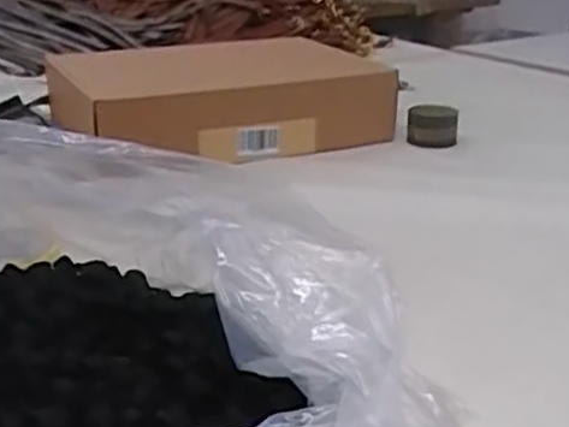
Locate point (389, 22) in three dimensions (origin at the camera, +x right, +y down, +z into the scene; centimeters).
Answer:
(31.4, -57.4, 239.7)

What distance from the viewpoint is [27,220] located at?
52.9 cm

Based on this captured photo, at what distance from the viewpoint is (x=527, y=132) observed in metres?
0.926

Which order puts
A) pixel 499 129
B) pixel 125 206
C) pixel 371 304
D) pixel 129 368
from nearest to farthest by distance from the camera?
pixel 371 304 → pixel 129 368 → pixel 125 206 → pixel 499 129

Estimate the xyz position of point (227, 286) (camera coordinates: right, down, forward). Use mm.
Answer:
(-27, 35, 378)

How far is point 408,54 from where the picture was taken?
1447 millimetres

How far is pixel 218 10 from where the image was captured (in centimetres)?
135.1

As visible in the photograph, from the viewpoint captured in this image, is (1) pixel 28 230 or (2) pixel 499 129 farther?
(2) pixel 499 129

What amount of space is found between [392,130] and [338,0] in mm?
612

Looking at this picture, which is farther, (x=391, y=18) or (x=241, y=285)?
(x=391, y=18)

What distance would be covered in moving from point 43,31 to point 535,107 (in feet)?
3.460

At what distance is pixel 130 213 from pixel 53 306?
7.8 cm

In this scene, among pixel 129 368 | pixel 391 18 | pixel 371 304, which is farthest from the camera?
pixel 391 18

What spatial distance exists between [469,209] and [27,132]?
42.7cm

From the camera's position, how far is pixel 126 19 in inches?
70.92

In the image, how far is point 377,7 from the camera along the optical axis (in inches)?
94.27

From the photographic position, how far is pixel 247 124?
85.6cm

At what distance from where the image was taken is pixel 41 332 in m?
0.433

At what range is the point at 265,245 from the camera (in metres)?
0.398

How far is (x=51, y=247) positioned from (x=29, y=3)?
1.273 metres

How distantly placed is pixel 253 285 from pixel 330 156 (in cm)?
52.1

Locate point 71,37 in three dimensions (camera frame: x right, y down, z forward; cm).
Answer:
(-42.8, -35.3, 159.0)

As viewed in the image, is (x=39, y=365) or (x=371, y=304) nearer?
(x=371, y=304)
